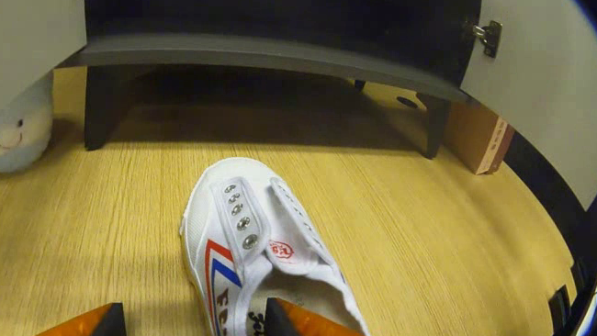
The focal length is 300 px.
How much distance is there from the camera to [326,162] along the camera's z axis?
350mm

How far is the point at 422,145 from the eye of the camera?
1.554ft

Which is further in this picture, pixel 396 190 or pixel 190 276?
pixel 396 190

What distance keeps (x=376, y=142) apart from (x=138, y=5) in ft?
1.459

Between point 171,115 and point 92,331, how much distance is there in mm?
312

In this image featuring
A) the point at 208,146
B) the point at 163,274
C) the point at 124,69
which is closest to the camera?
the point at 163,274

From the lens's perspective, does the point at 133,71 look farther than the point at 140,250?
Yes

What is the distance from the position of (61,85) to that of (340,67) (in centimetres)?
41.8

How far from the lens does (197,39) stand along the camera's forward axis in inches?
9.95

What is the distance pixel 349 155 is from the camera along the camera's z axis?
0.378 metres

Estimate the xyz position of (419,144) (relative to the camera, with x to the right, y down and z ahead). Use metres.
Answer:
(0.211, -0.045, 0.473)

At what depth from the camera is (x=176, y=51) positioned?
0.218 meters

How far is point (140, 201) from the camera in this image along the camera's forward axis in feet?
0.737

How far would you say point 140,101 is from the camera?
350 millimetres

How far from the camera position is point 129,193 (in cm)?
22.7

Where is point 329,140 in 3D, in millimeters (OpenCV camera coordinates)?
(43, -42, 394)

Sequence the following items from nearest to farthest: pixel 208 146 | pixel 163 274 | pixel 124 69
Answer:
pixel 163 274
pixel 124 69
pixel 208 146

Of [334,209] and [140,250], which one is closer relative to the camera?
[140,250]

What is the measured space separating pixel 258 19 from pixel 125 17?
0.228m

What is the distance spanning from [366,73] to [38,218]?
1.156ft

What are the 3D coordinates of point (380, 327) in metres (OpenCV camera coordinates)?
(0.080, 0.140, 0.203)

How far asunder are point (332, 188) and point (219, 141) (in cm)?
14.0

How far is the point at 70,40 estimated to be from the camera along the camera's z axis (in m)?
0.152
